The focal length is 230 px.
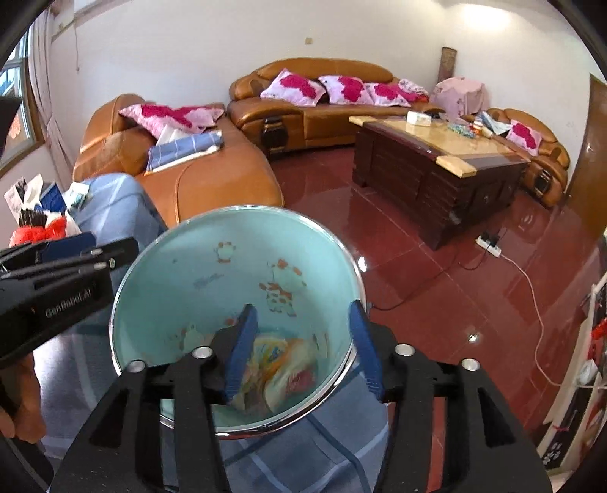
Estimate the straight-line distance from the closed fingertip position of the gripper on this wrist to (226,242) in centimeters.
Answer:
16.9

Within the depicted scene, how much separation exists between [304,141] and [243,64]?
1.231 meters

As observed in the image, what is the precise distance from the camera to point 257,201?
75.6 centimetres

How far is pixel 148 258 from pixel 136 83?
2.525 metres

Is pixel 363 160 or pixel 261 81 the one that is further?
pixel 261 81

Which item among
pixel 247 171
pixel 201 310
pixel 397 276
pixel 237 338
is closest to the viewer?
pixel 237 338

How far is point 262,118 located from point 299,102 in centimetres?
41.6

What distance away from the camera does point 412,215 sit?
108.0cm

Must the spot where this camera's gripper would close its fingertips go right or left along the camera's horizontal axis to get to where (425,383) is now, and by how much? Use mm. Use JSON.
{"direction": "right", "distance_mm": 38}

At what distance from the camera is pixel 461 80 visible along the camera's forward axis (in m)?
2.184

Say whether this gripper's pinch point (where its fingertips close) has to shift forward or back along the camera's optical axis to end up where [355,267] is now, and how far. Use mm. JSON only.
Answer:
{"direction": "forward", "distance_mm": 47}

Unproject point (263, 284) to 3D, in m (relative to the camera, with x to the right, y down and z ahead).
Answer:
(-0.050, 0.049, 0.316)

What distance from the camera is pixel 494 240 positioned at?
962 millimetres

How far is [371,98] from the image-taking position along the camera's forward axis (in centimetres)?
188.5

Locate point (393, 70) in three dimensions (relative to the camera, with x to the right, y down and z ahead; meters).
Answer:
(1.301, -2.496, 2.385)

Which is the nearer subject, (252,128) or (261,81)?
(252,128)

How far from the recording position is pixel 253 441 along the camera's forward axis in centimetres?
24.2

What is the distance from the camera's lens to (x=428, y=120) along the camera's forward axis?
1.117 m

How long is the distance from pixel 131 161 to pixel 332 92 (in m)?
1.801

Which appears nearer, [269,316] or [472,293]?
[269,316]

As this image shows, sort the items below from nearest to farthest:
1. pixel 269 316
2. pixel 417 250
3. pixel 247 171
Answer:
pixel 269 316, pixel 247 171, pixel 417 250

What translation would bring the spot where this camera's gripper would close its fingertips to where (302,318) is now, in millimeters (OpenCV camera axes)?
(3, 61, 190)

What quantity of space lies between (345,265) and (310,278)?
8.5 cm

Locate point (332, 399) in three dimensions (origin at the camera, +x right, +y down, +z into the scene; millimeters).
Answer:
(46, 216, 285)

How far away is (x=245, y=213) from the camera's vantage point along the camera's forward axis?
0.806 ft

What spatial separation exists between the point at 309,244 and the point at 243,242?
84 millimetres

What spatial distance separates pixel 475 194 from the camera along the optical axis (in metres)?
0.864
